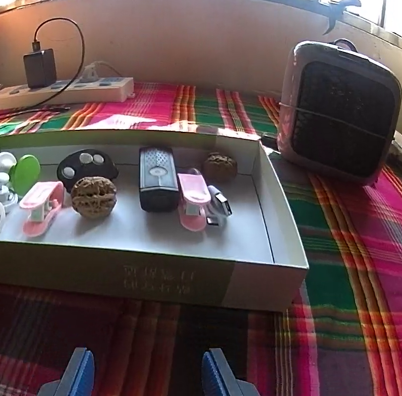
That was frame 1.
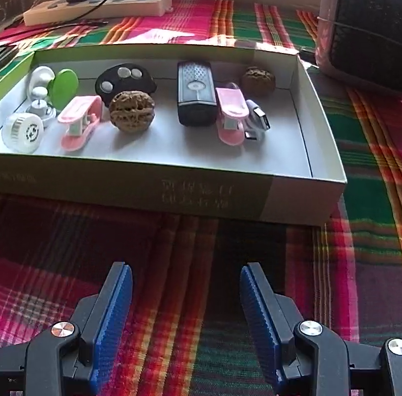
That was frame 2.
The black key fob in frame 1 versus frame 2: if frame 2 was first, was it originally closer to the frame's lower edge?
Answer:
no
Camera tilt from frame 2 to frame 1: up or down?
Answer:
up
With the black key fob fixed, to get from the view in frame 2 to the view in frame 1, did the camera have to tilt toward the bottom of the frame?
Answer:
no
